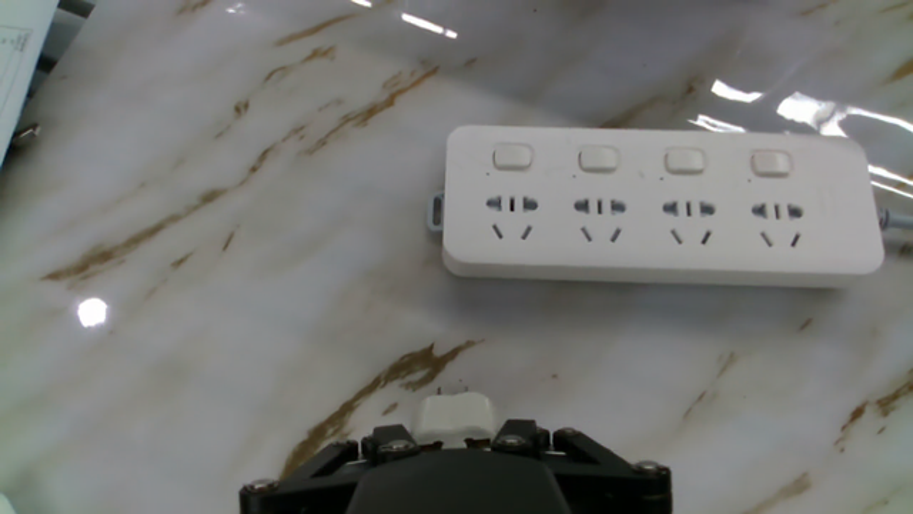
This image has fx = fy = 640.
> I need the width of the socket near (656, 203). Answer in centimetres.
Roughly 8cm.
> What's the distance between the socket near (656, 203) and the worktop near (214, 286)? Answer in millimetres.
Just about 221mm.
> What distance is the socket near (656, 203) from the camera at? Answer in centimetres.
About 31cm from the camera.
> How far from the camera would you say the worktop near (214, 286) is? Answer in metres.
0.32m.
